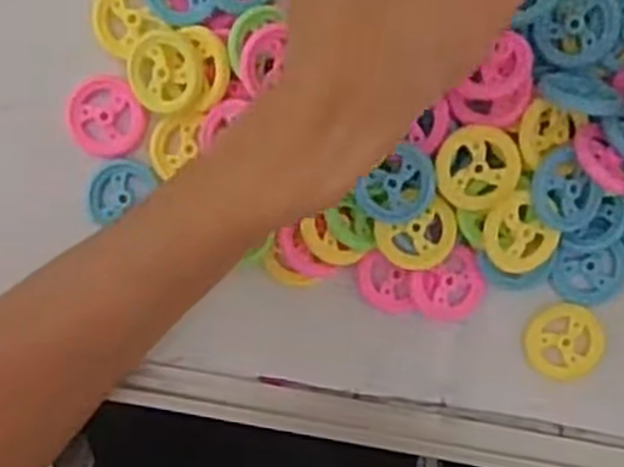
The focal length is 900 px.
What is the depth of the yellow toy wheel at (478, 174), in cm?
31.8
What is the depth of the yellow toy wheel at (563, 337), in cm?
34.8
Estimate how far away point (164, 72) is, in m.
0.33
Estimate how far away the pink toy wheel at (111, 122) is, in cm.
33.9
